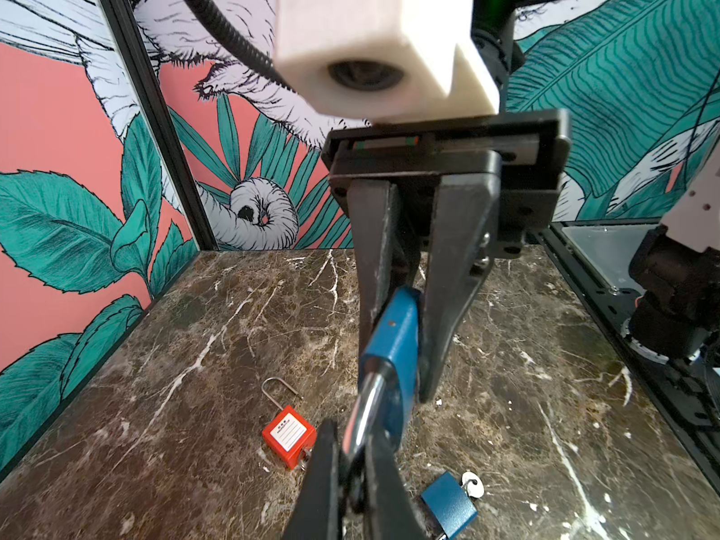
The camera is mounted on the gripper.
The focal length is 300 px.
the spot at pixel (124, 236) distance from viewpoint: 52.6 cm
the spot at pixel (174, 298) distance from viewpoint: 54.9 cm
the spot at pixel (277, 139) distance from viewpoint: 59.4 cm
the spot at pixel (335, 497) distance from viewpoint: 6.7 cm
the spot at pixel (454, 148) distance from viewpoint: 11.9 cm
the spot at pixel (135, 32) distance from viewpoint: 50.2 cm
